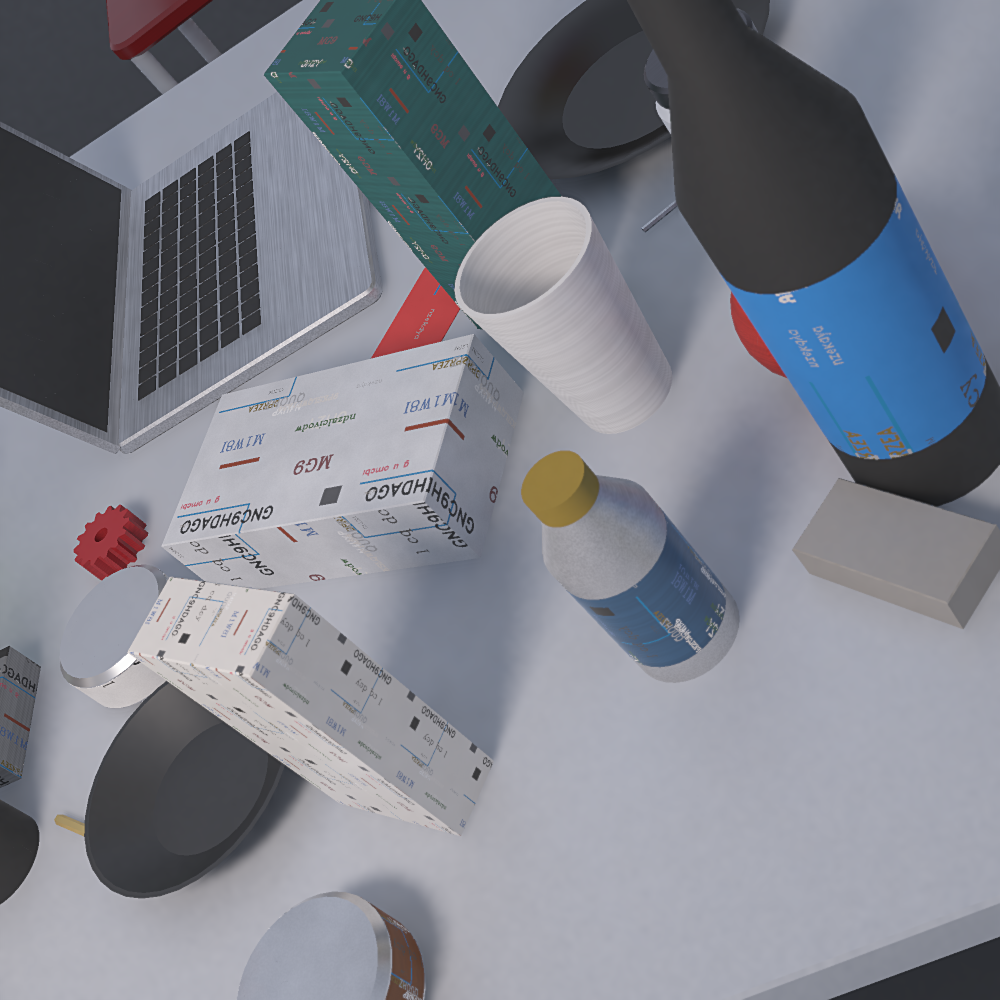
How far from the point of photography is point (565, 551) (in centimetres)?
61.4

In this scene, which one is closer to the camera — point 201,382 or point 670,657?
point 670,657

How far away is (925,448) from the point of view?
2.043ft

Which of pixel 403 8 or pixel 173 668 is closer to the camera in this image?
pixel 173 668

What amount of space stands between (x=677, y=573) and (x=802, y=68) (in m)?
0.22

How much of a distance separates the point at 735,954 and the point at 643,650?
137 mm

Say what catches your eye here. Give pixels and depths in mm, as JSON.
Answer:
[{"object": "laptop", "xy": [172, 275], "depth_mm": 1141}, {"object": "plate", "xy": [173, 796], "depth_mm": 808}]

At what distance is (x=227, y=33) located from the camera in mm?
3128

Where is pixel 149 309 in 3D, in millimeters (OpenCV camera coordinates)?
(-269, -146, 1130)

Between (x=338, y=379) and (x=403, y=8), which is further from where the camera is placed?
(x=338, y=379)

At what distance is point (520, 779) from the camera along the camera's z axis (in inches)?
27.16

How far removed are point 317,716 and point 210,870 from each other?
6.42 inches

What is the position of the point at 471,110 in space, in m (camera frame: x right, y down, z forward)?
(-0.015, -0.208, 0.785)

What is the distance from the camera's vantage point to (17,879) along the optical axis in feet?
2.75

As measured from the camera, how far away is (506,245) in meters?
0.77

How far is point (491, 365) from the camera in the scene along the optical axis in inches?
32.48

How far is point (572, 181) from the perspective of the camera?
37.28 inches

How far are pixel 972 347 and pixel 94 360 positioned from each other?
68.5 centimetres
